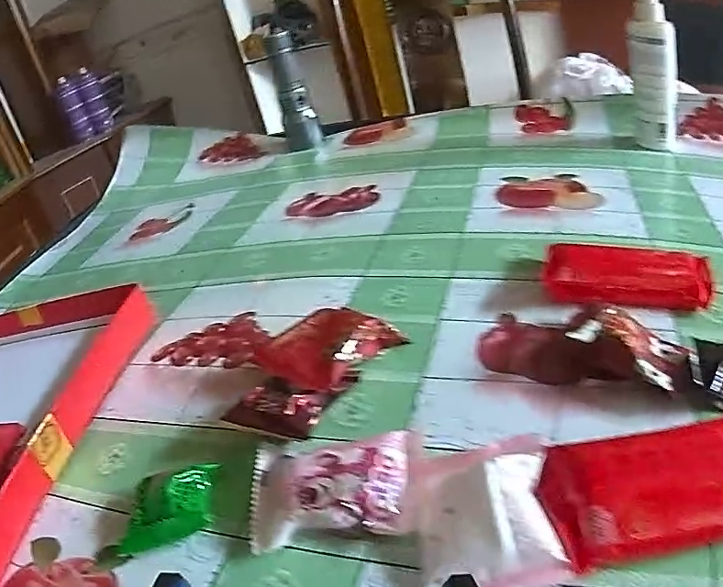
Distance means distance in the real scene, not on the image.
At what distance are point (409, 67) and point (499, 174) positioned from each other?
75.1 cm

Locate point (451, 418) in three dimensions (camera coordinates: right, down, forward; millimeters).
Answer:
(42, 56, 251)

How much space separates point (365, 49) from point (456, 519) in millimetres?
1502

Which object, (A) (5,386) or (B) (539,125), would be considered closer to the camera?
(A) (5,386)

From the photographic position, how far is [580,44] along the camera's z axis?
56.16 inches

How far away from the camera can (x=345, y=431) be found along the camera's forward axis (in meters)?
0.258

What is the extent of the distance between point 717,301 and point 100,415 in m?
0.375

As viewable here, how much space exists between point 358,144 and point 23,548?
0.542 m

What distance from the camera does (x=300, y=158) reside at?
2.138ft

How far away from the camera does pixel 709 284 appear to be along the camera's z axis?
28.3 cm

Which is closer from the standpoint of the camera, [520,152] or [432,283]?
[432,283]

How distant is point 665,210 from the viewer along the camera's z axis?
1.288ft

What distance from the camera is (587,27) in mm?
1393

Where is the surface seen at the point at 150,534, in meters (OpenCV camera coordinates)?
(-0.089, 0.098, 0.209)

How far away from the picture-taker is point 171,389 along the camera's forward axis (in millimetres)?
315

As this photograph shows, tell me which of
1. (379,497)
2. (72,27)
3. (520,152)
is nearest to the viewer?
(379,497)

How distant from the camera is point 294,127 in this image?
26.42 inches

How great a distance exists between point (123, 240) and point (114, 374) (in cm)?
27.9

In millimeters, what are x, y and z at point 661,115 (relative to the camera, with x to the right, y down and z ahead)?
(290, -192, 483)

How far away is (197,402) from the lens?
0.298m

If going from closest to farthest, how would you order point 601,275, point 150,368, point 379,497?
point 379,497
point 601,275
point 150,368

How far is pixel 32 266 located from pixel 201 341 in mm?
367

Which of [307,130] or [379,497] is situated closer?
[379,497]
